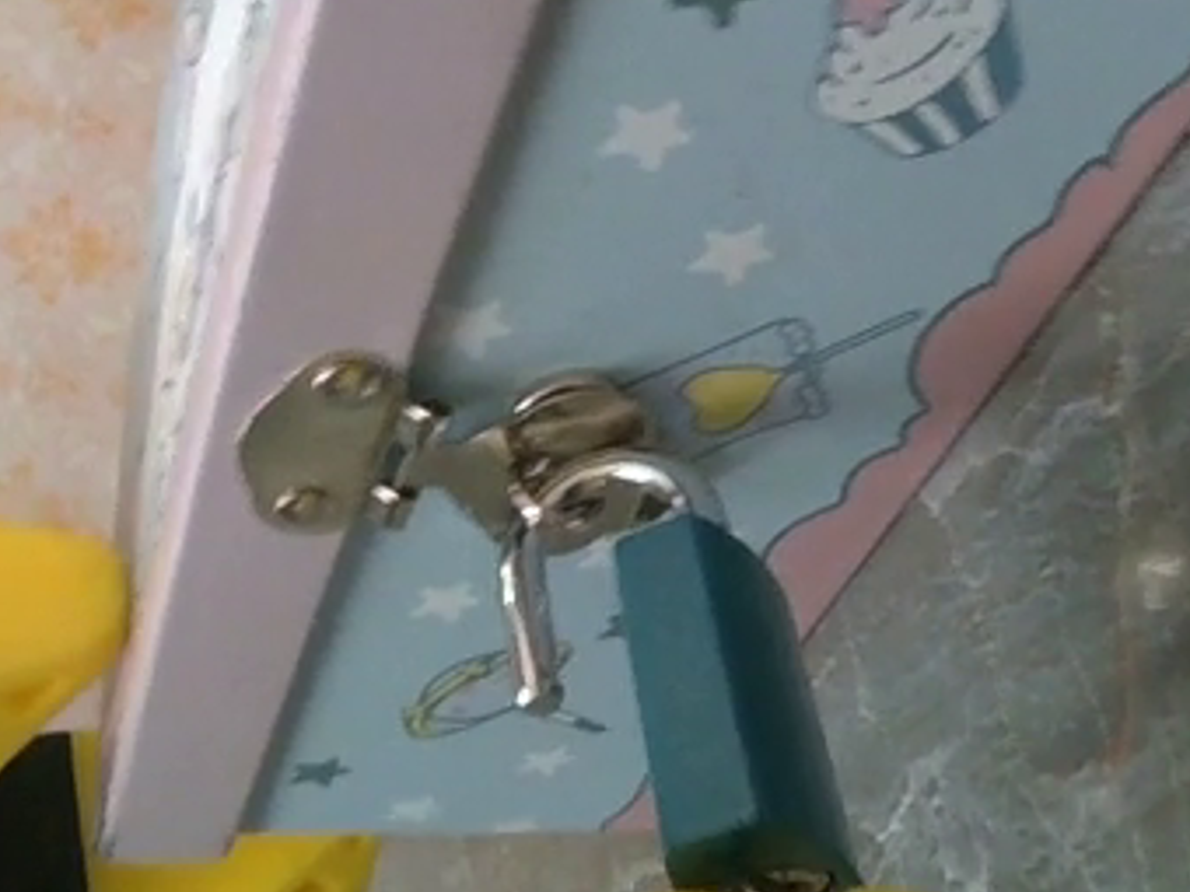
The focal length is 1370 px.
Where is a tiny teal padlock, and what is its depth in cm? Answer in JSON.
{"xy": [729, 722], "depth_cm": 9.6}
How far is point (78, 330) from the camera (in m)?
0.695
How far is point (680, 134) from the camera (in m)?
0.106
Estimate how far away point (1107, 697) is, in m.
0.122
